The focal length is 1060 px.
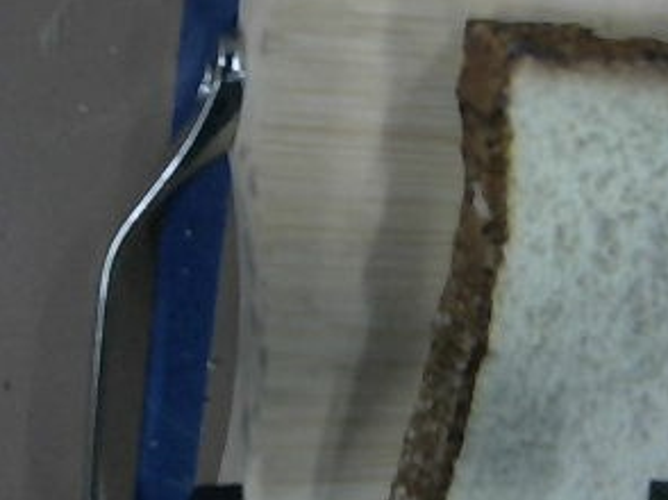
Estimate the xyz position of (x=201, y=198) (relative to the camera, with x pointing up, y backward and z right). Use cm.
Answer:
(0.8, -16.4, -2.1)

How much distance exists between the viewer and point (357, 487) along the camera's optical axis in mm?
174

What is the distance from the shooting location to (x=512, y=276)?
0.148 metres

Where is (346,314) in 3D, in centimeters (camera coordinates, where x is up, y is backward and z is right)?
(-1.0, -16.3, 0.2)

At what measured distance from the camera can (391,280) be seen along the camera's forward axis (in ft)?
0.533

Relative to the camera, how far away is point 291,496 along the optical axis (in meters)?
0.173

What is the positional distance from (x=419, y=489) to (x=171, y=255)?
5.3cm

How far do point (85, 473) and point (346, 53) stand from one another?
0.083m

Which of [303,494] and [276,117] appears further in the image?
[303,494]

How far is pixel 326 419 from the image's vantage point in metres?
0.169

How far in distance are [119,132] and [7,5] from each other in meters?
0.024

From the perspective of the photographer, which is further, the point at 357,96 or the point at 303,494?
the point at 303,494

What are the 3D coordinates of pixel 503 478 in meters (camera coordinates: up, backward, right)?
(-0.034, -0.162, 0.026)

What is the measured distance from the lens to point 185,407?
0.584ft

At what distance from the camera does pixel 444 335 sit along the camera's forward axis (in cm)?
16.3

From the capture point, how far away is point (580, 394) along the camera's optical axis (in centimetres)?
15.9

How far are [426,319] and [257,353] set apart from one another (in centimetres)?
2.6

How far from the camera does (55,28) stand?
152mm
